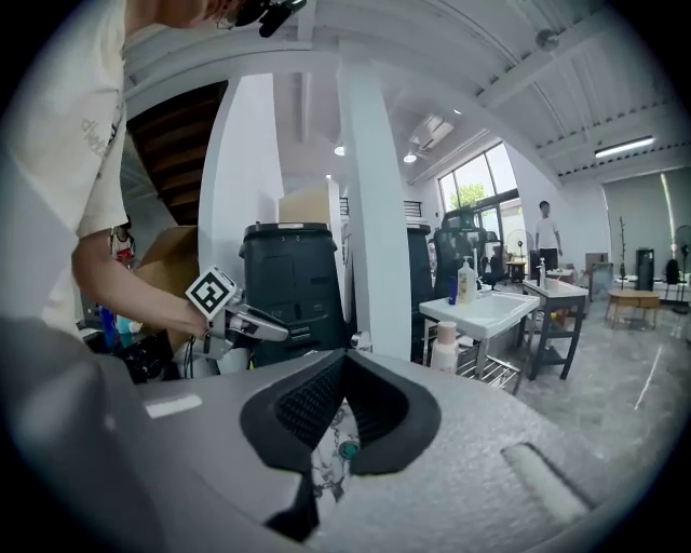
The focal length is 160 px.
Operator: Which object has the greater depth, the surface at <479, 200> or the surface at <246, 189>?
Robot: the surface at <479, 200>
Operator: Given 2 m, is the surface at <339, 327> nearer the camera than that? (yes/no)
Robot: yes
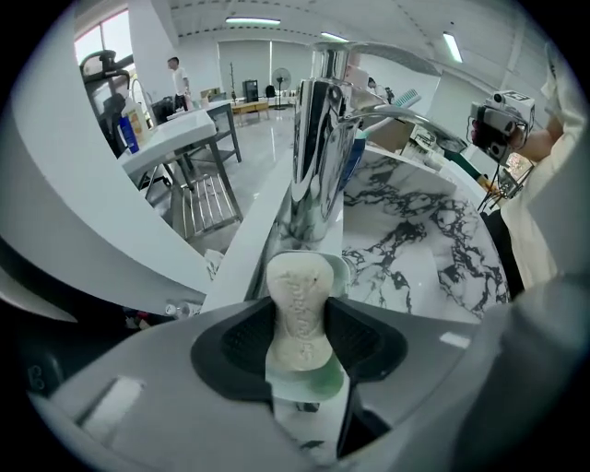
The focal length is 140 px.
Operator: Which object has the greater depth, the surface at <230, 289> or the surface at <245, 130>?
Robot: the surface at <245, 130>
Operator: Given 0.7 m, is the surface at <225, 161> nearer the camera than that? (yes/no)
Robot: no
